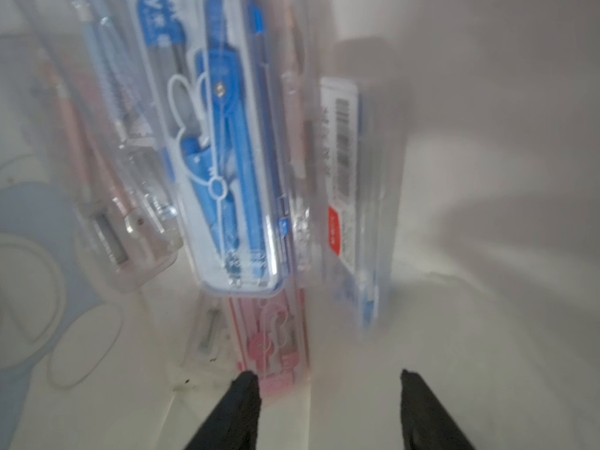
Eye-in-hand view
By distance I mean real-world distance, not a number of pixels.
The distance from the point at (8,164) to the point at (492,51) is 8.6 inches.
From where the picture was taken, the point at (475,76) is about 3.8 inches away.
Measured from the camera, the farther of the point at (24,432) and the point at (565,185) is the point at (24,432).
The segment joining the point at (565,185) and the point at (194,56) has a length of 5.3 inches.
Looking through the camera, the point at (516,132) is about 3.6 inches away.
